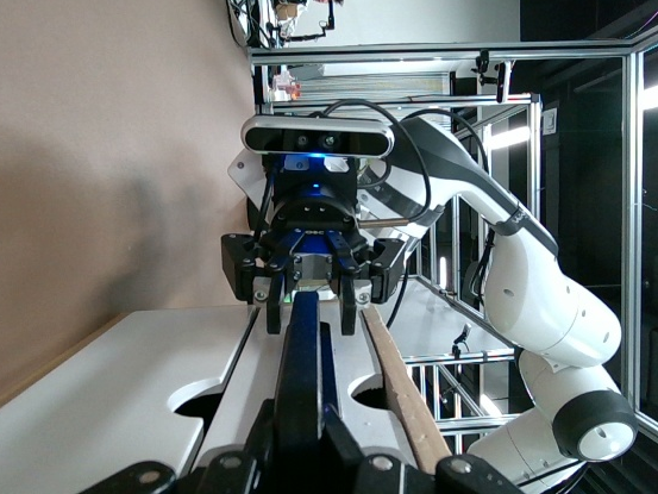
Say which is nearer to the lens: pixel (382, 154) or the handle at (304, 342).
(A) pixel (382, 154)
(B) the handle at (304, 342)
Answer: (B) the handle at (304, 342)
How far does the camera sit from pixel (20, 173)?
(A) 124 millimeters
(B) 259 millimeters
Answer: (B) 259 millimeters
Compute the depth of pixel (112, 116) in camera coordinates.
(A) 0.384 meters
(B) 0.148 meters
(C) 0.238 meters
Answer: (A) 0.384 meters
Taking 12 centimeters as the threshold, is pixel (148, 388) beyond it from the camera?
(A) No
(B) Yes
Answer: (B) Yes
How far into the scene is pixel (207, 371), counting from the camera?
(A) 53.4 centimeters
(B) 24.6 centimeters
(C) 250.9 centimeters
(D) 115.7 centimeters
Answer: (B) 24.6 centimeters
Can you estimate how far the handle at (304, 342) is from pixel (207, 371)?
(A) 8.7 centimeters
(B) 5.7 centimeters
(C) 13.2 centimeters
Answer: (A) 8.7 centimeters
